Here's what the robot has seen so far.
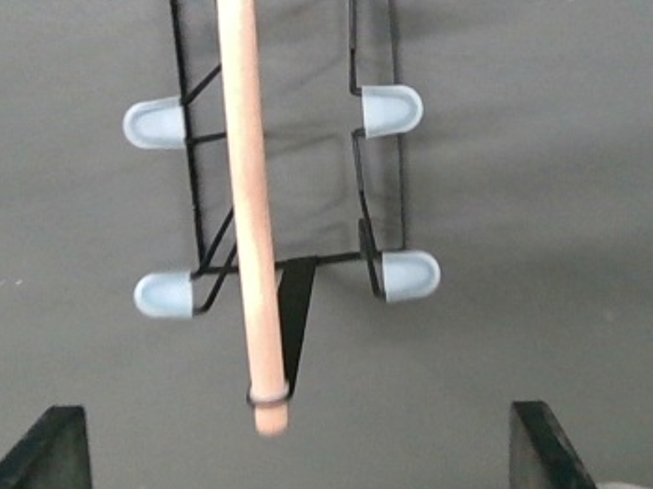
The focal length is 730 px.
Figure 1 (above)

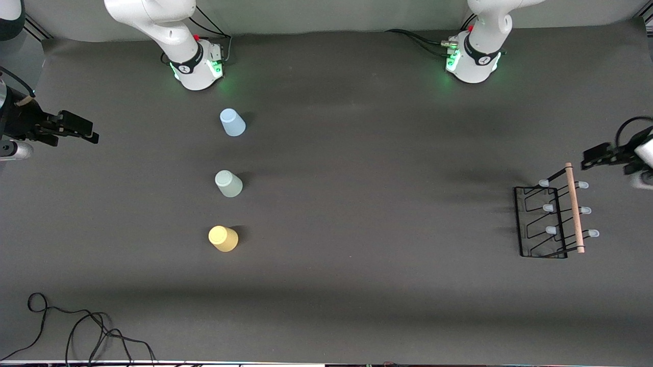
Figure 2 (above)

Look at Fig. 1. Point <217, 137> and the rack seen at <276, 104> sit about 4.2 cm from each other.
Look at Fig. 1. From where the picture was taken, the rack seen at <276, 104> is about 44.0 cm away.
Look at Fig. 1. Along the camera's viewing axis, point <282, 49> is 43.0 cm out.
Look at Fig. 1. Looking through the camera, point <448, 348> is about 48.4 cm away.
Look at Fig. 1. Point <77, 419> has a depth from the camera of 15.0 cm.
